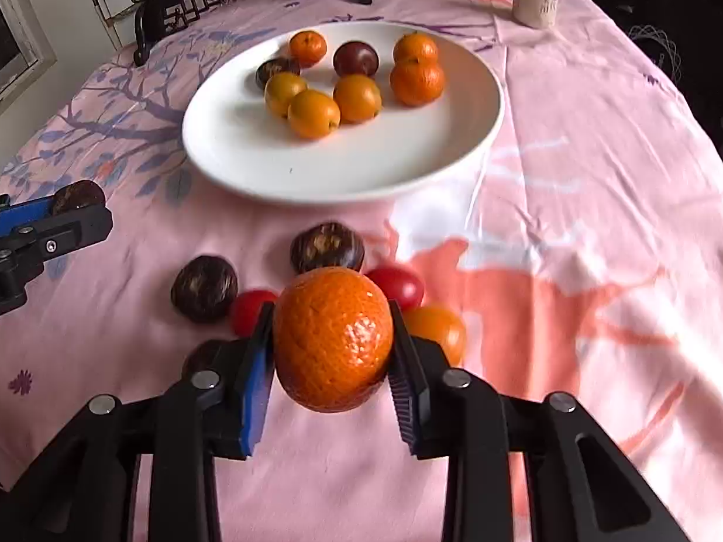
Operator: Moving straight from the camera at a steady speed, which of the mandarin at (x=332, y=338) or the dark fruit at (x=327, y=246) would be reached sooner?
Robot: the mandarin
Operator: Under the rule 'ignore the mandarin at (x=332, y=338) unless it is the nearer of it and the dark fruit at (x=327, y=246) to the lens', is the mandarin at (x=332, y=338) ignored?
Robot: no
